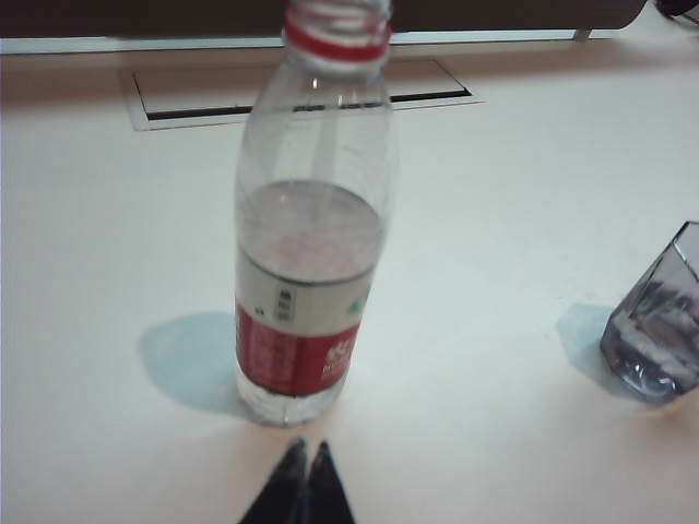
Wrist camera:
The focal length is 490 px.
dist the rectangular hatch located at <197, 92> to the bottle located at <311, 274> (m):
0.394
depth to the rectangular hatch located at <197, 92> (m):
0.505
measured distance the mug located at <655, 340> to the surface at <181, 130> (m):
0.413
